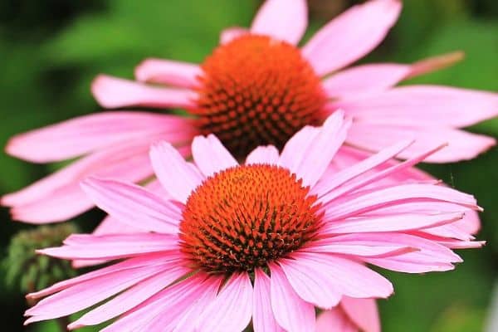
Question: open gripper how much for the orange spike cluster at [246, 219]?
Answer: 2.7 centimetres

Question: Give me the range from the camera to the drooping petal at [95, 134].
Answer: 34.4 centimetres

Question: Looking at this photo, what's the depth of the orange spike cluster at [246, 219]?
Answer: 25.9 centimetres

Question: Okay, and how long is the drooping petal at [95, 134]?
Answer: 4.7 centimetres

